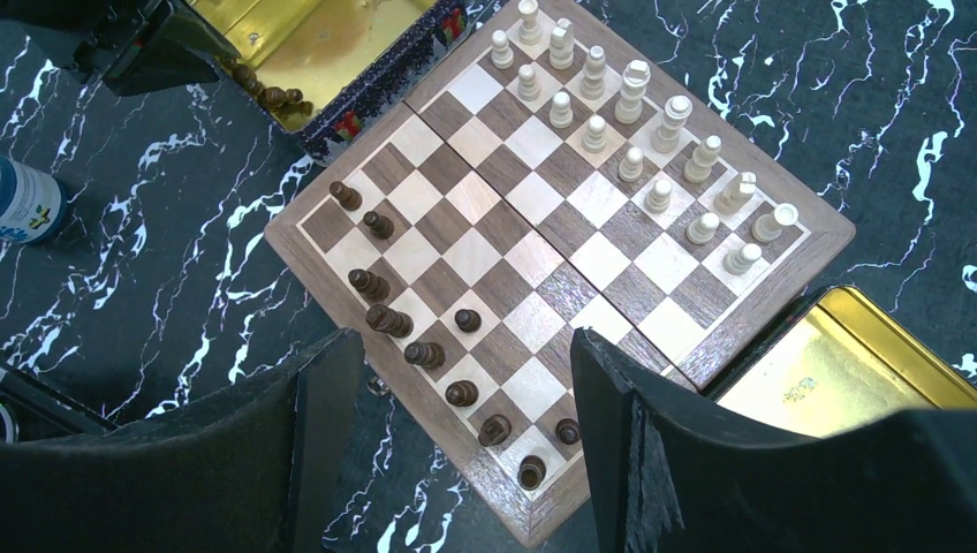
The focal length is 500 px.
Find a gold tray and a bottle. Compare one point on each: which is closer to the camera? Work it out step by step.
Gold tray: at (846, 371), depth ≈ 31.2 cm
Bottle: at (31, 190), depth ≈ 40.1 cm
Comparison: 31.2 < 40.1
Closer: gold tray
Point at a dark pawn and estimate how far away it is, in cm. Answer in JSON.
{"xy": [388, 322], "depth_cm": 29.3}
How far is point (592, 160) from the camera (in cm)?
34.0
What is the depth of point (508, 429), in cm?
29.8
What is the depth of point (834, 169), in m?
0.340
